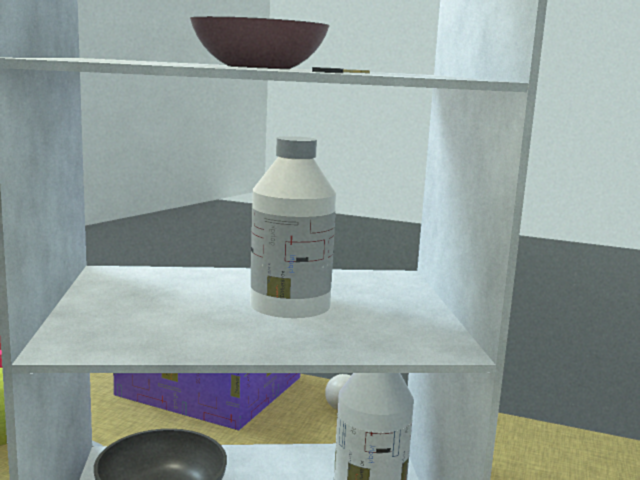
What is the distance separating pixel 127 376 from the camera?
77.1 cm

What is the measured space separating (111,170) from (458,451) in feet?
14.276

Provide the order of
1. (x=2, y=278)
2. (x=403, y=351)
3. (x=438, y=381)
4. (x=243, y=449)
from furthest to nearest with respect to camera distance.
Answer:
1. (x=243, y=449)
2. (x=438, y=381)
3. (x=403, y=351)
4. (x=2, y=278)

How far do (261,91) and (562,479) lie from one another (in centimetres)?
532.6

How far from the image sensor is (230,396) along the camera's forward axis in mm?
719

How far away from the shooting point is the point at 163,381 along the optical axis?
2.467ft

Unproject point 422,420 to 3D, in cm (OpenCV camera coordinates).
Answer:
(9.2, 16.2, 63.6)

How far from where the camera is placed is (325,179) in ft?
1.724

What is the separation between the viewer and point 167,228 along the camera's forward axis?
451.7cm

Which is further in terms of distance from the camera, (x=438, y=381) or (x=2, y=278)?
(x=438, y=381)

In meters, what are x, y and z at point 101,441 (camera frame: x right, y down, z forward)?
(-0.213, 0.196, 0.692)

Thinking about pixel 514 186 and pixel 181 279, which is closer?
pixel 514 186

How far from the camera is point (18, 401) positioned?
44.0cm

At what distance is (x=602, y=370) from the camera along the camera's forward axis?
2.665 metres

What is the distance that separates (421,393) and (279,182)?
25.3 centimetres

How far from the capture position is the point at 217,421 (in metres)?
0.733

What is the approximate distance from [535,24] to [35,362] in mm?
357
